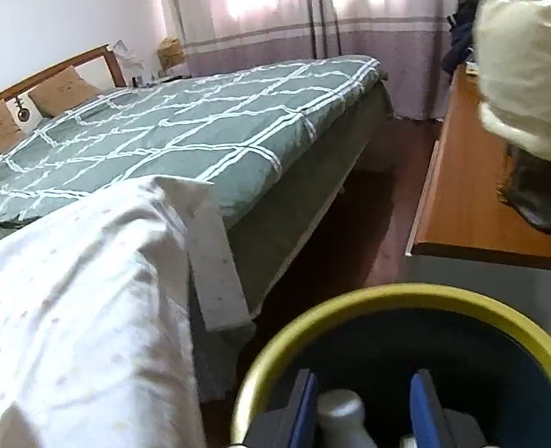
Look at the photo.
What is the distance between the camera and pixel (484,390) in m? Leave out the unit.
0.27
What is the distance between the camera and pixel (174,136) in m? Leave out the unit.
1.34
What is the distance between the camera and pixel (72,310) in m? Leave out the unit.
0.30
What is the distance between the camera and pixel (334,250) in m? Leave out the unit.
1.59
